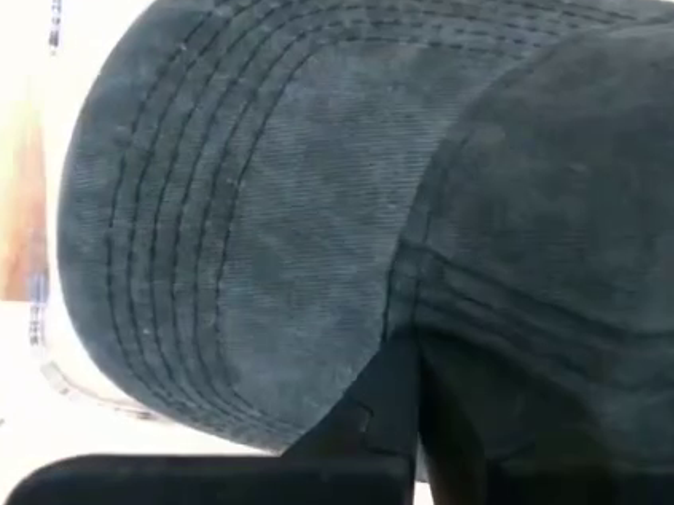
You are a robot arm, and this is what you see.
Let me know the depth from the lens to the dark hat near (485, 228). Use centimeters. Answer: It's roughly 9.4 centimeters from the lens.
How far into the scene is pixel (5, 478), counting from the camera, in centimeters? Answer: Looks like 16.6 centimeters.
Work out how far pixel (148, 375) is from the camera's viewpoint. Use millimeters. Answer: Depth: 122 millimeters.
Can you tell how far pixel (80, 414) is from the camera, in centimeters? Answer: It's 16.1 centimeters away.
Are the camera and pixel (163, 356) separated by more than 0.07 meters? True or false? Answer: True.
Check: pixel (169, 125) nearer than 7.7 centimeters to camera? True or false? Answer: False.
